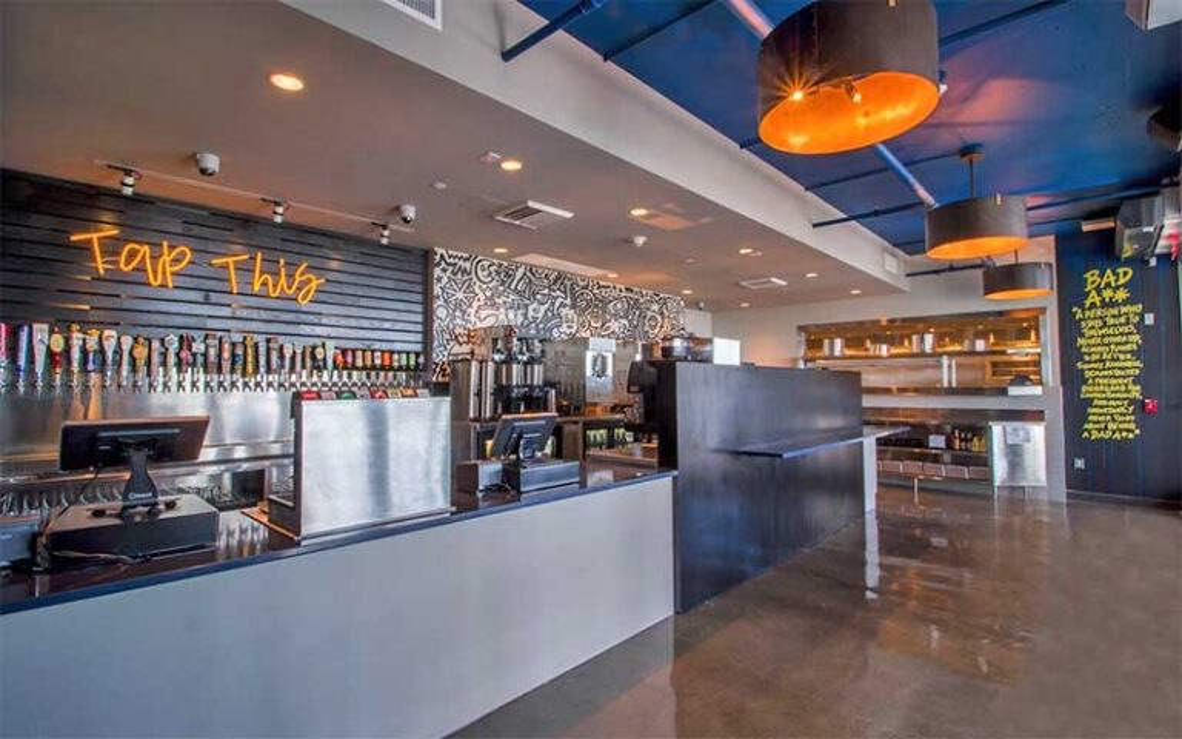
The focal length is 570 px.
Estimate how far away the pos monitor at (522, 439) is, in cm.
307.0
